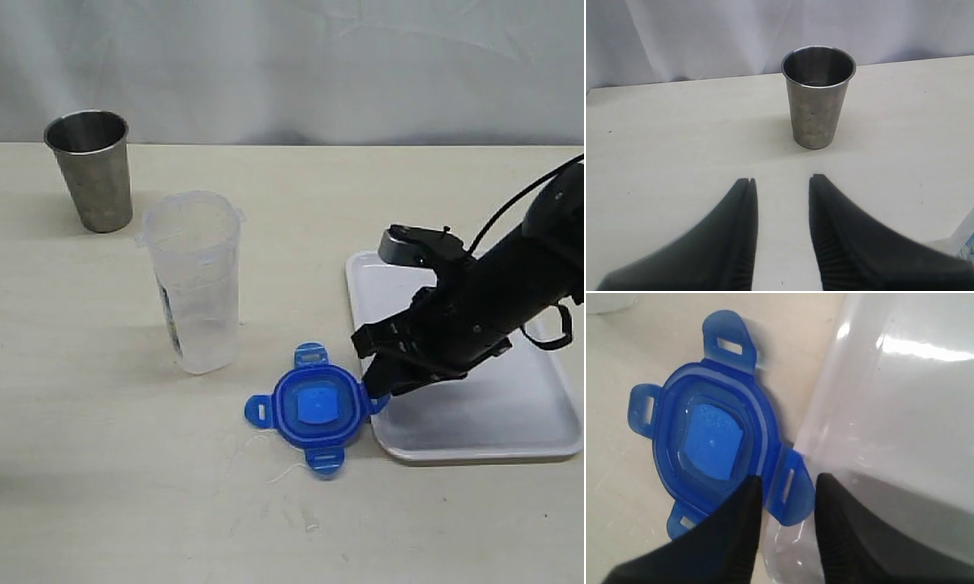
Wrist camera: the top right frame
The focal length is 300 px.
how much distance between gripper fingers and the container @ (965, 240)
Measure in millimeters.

Looks like 249mm.

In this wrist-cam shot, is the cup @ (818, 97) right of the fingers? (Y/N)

Y.

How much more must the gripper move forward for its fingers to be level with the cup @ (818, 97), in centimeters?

About 23.5cm.

